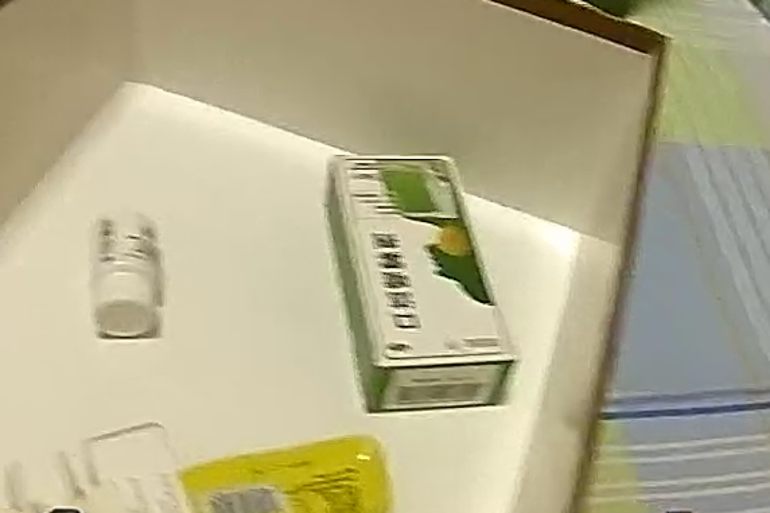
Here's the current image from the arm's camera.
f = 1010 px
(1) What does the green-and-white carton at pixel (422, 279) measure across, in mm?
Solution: 57 mm
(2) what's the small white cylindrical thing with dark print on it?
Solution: a small white bottle
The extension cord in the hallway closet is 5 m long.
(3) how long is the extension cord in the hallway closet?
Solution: The extension cord is 5 m long.
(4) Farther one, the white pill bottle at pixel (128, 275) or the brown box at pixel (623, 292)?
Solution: the white pill bottle
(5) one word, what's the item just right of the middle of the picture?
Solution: carton
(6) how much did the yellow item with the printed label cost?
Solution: can't tell from the photo
